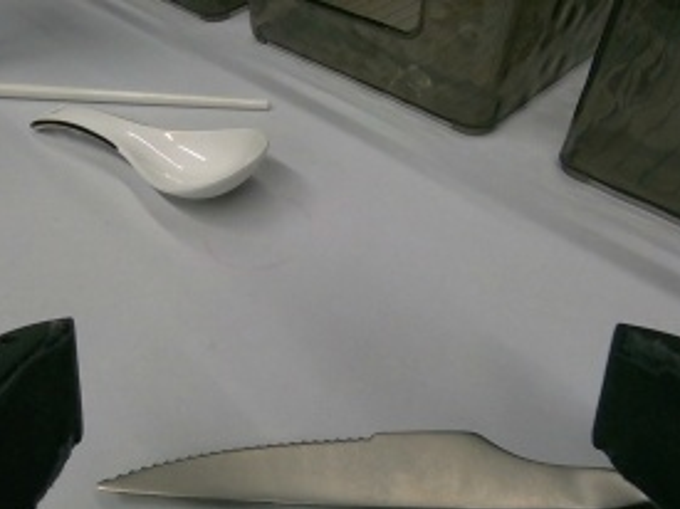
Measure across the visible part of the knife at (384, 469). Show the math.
Real size ~ 1.9 cm
Endpoints: (383, 506), (386, 432)
Size in pixels = sqrt((386 - 383)**2 + (506 - 432)**2) = 74 px
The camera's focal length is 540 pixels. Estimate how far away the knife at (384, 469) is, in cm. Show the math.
Depth = focal length * real size / size in pixels = 540 * 1.9 / 74 = 13.9 cm
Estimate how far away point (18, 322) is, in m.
0.181
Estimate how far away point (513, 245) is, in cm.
18.0
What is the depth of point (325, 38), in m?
0.250
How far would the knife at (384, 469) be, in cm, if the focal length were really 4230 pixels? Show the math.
Depth = focal length * real size / size in pixels = 4230 * 1.9 / 74 = 108.6 cm
